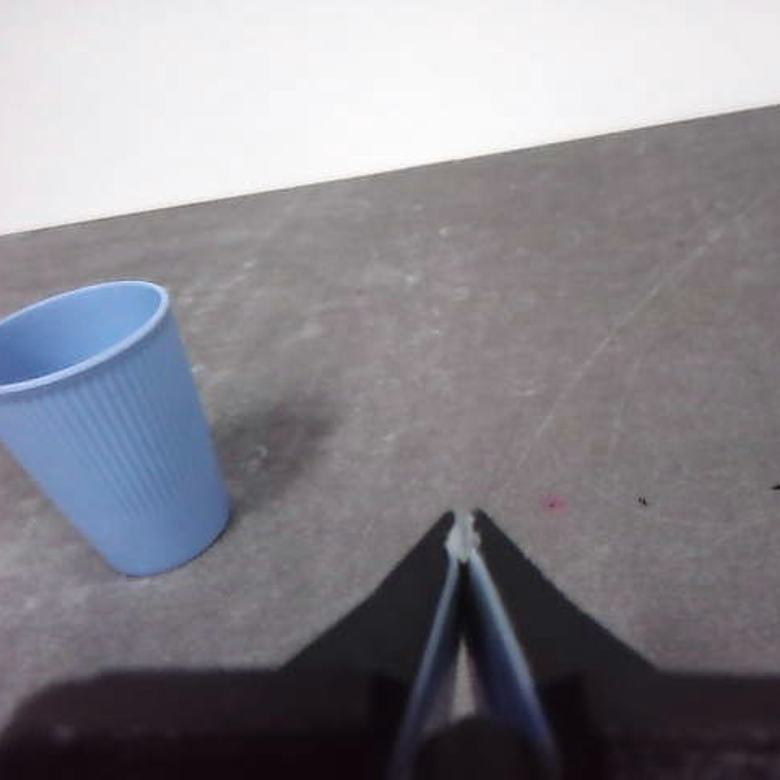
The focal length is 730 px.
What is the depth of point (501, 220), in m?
0.575
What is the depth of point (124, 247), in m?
0.692
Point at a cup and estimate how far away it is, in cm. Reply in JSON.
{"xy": [78, 381], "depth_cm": 24.9}
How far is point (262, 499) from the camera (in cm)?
34.3
